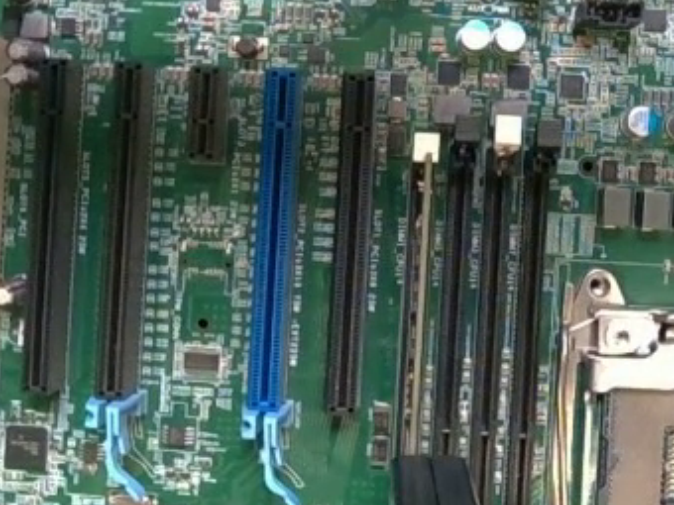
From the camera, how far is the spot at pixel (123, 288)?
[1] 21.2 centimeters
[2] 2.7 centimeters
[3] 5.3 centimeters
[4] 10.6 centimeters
[1]
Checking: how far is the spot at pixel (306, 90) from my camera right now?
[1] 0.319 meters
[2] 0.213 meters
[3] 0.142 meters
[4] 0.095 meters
[2]
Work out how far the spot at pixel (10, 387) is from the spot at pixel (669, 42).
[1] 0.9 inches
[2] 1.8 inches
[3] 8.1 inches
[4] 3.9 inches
[3]
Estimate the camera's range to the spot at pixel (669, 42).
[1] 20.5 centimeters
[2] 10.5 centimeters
[1]
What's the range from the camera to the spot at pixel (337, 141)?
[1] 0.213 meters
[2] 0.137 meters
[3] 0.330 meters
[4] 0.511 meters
[1]
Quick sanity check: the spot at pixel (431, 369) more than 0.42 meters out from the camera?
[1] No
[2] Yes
[1]
